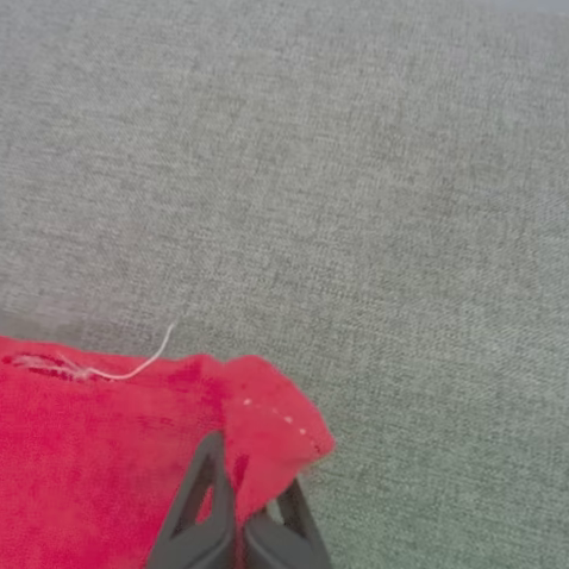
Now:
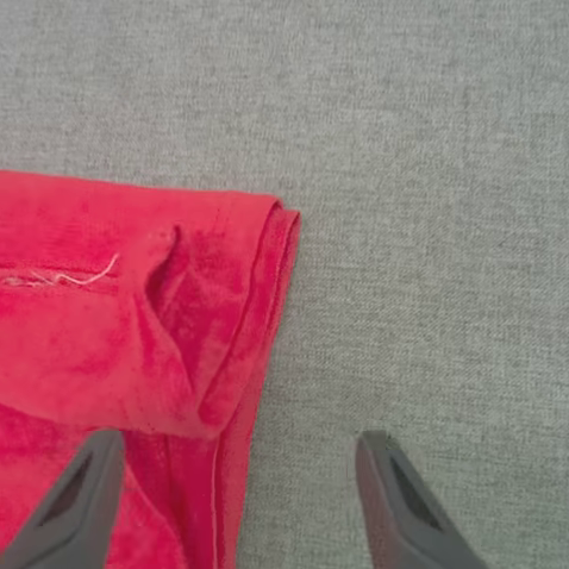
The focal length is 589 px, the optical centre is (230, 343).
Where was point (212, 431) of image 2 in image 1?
moved
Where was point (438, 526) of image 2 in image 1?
on the gripper
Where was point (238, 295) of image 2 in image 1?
moved
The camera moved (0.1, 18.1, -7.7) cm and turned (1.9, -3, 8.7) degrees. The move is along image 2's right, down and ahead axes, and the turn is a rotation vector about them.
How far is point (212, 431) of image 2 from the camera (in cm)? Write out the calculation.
Match in image 1: it moved, so can't triangulate
Estimated depth: about 15.5 cm
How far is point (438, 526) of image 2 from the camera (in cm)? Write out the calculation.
Match in image 1: it moves with the camera, so can't triangulate
Estimated depth: about 8.6 cm
